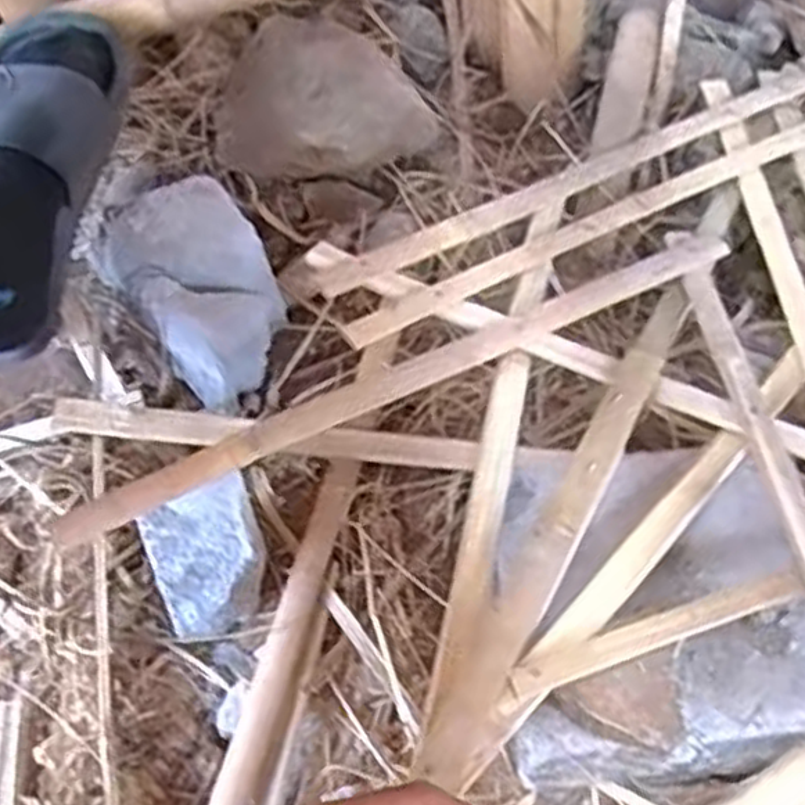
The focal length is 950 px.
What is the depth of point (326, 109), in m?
0.815
